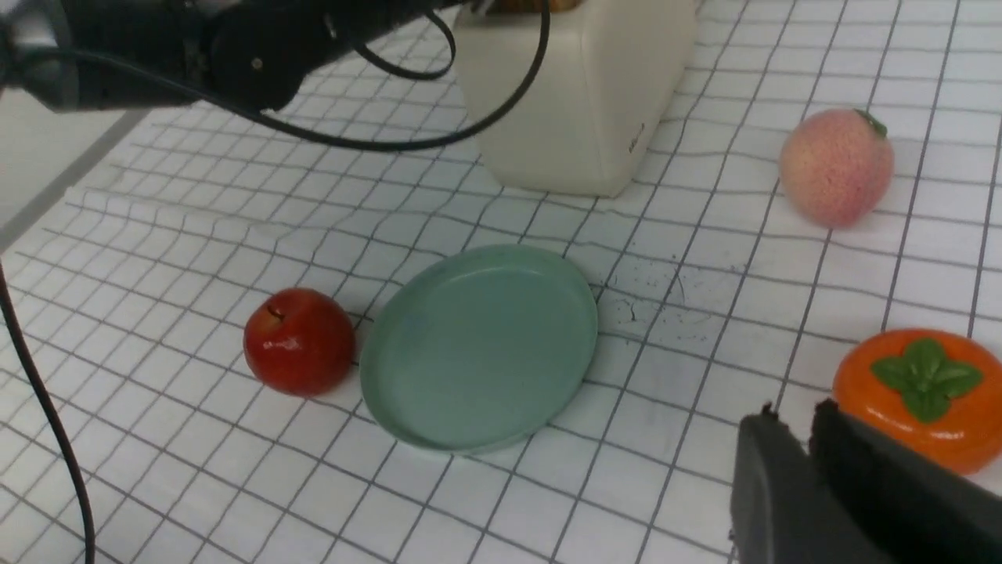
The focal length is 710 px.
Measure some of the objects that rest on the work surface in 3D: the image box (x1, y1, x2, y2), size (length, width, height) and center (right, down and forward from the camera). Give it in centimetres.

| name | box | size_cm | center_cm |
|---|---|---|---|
| pink peach | [780, 108, 894, 229] | [7.0, 5.5, 7.6] | [23.4, -6.9, 49.9] |
| red apple | [243, 287, 355, 397] | [7.5, 5.5, 7.0] | [-14.9, 5.4, 55.3] |

